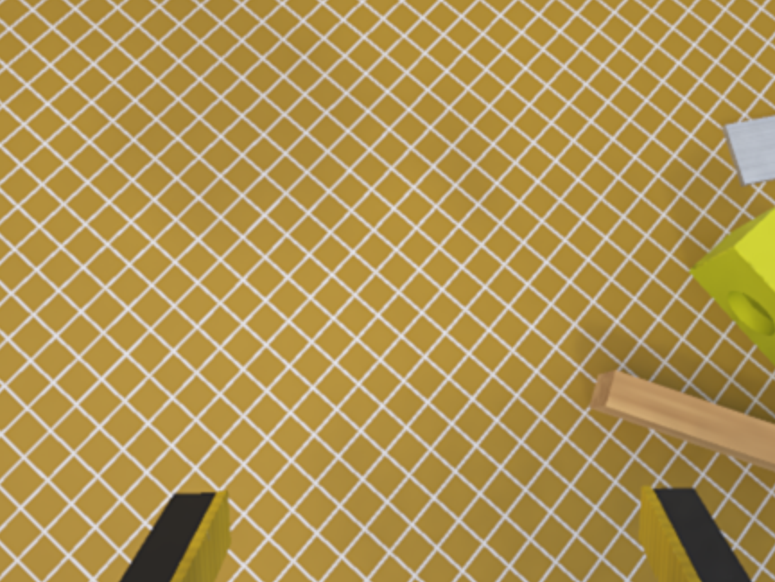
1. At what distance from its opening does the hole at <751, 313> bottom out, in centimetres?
0.7
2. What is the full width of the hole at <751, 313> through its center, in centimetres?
1.9
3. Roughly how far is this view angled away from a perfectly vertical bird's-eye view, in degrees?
10
